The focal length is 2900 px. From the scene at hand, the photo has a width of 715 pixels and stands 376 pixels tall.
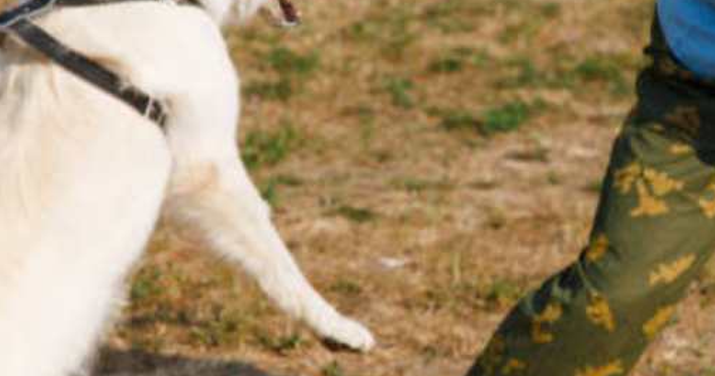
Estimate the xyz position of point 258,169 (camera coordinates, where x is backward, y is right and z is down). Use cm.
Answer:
(-1417, -48, -9)

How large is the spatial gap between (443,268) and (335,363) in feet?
5.08

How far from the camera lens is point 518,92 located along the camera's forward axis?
16.7m

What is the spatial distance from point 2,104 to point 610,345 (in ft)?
4.90

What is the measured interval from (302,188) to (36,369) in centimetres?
796

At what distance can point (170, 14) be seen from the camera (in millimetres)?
7172

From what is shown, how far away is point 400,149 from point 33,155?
8663 millimetres

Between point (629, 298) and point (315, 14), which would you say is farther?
point (315, 14)

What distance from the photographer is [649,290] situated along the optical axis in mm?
6592

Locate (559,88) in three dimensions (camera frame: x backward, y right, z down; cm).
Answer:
(-1691, 118, -58)

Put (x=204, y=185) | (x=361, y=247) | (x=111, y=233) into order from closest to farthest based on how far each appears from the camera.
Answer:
(x=111, y=233) < (x=204, y=185) < (x=361, y=247)

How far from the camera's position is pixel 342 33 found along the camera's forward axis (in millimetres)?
18798

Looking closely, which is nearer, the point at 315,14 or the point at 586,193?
the point at 586,193

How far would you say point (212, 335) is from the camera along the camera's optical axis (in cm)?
1030

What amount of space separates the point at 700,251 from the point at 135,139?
52.1 inches

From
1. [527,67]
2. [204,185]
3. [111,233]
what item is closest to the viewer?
[111,233]

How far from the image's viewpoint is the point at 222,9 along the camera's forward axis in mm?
7796

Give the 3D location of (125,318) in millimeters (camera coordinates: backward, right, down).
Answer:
(-10680, -852, 480)

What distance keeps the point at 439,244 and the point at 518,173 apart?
2159mm

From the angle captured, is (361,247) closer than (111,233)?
No

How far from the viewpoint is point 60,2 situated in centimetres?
700

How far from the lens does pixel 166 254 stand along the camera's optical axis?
38.8ft

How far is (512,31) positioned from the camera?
61.8 feet
